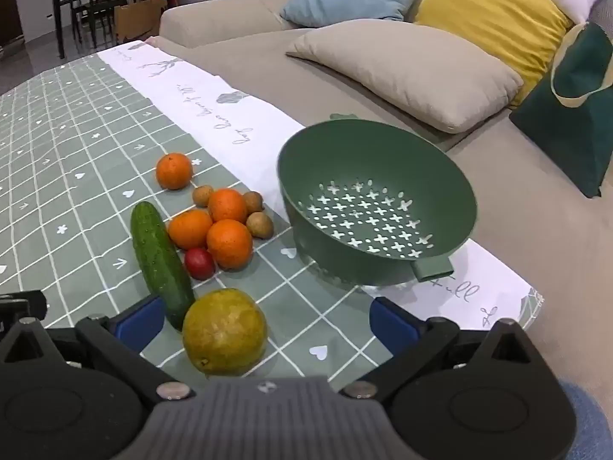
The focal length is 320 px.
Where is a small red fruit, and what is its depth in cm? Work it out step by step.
Location: (200, 262)
Edges: (191, 248), (208, 278)
Apparent size = √((208 - 191)² + (278 - 248)²) = 34 px
True size ≈ 3.2 cm
Distance = focal length · true size / apparent size = 320 · 3.2 / 34 = 30.1 cm
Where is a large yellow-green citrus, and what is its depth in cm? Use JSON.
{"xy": [224, 332], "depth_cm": 20.3}
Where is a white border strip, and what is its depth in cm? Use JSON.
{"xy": [204, 105], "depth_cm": 53.1}
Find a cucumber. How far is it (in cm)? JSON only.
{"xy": [159, 257], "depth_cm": 27.0}
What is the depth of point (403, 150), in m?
0.345
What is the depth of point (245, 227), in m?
0.293
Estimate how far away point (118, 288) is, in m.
0.283
